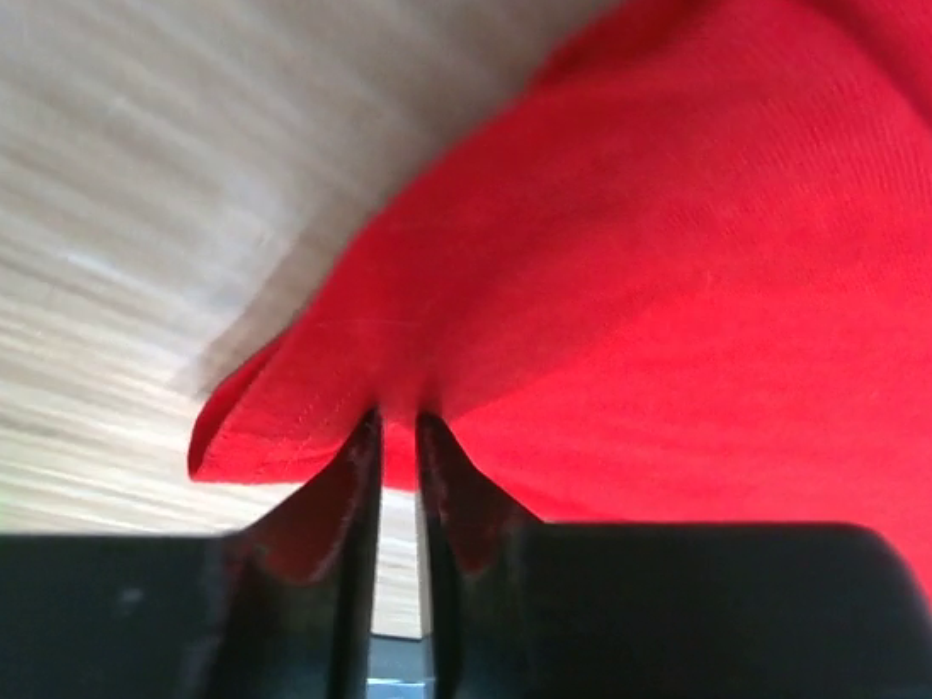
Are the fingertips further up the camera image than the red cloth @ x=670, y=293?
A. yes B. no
B.
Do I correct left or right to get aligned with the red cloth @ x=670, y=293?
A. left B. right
B.
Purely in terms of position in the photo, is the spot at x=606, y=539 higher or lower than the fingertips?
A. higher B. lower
B.
